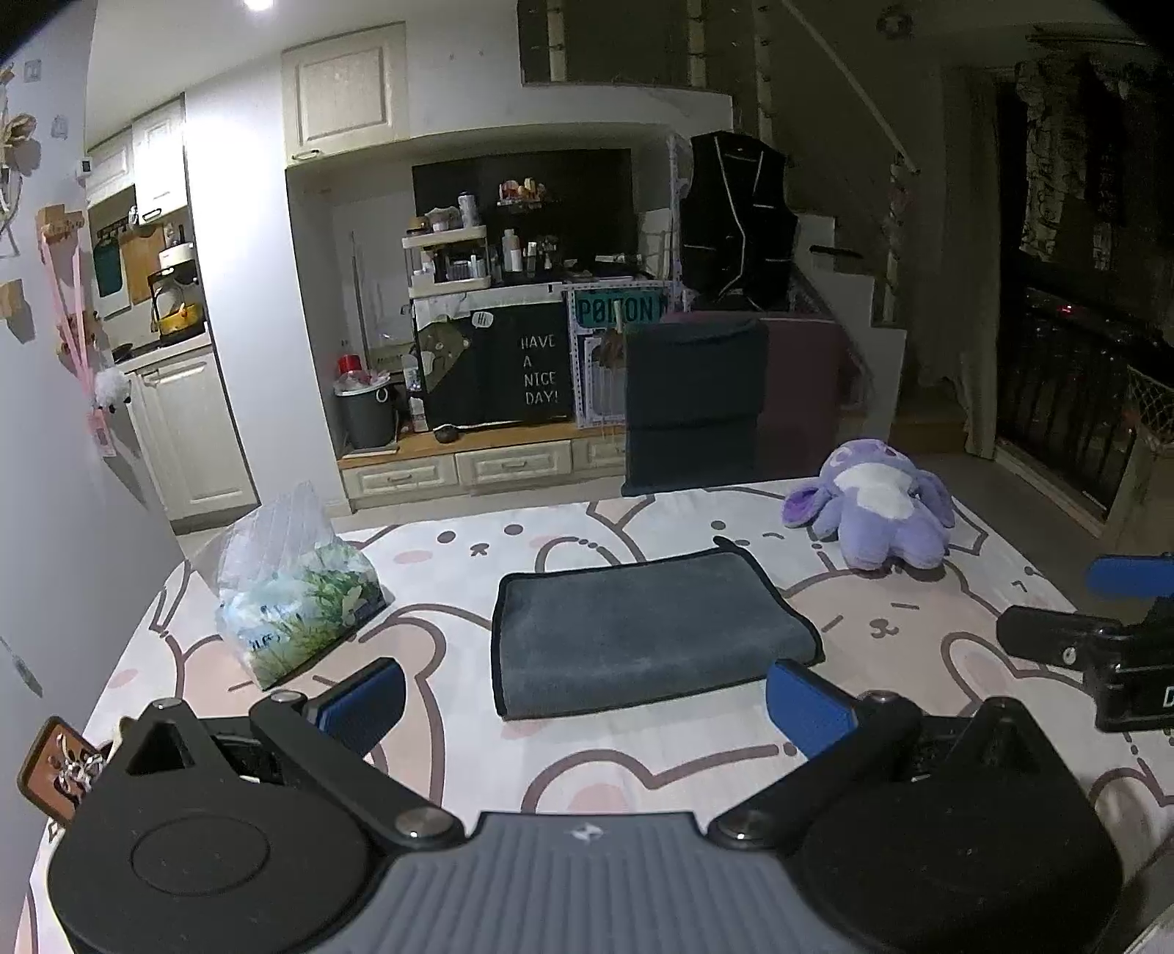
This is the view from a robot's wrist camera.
the dark grey towel at x=609, y=637 maximum length: 301 millimeters.
more distant of the dark grey towel at x=609, y=637 / the purple plush toy at x=870, y=494: The purple plush toy.
